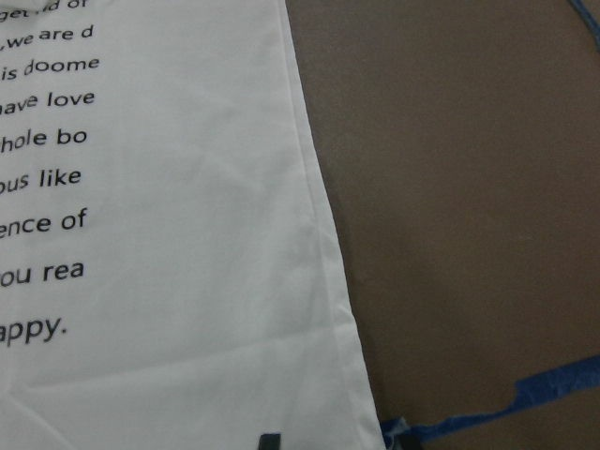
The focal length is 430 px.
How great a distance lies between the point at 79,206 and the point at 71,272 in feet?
0.10

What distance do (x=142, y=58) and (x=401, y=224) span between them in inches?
6.20

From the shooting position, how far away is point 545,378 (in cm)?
16.2

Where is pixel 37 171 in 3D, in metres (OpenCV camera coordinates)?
(-0.121, -0.024, 0.199)

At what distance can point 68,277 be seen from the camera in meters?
0.18

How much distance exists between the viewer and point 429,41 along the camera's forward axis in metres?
0.23

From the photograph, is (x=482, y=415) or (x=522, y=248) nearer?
(x=482, y=415)

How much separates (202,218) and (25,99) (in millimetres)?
116

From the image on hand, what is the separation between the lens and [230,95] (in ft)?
0.70

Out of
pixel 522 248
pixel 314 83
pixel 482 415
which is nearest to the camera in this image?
pixel 482 415

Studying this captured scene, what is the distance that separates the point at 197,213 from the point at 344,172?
6.8 cm

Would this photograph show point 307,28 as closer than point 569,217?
No

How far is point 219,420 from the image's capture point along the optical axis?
0.511 ft

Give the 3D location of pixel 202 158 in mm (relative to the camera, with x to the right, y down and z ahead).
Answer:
(-46, -30, 200)

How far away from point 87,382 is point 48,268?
0.05m

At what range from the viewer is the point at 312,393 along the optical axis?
15.8 cm

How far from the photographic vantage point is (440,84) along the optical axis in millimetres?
217

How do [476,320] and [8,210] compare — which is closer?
[476,320]

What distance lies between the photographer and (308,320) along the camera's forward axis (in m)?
0.17

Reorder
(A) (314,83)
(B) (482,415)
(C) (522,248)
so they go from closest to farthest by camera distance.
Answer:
(B) (482,415)
(C) (522,248)
(A) (314,83)

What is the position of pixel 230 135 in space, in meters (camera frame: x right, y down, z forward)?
(-0.034, -0.042, 0.205)

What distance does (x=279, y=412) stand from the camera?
0.16 metres

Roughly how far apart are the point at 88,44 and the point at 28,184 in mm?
85
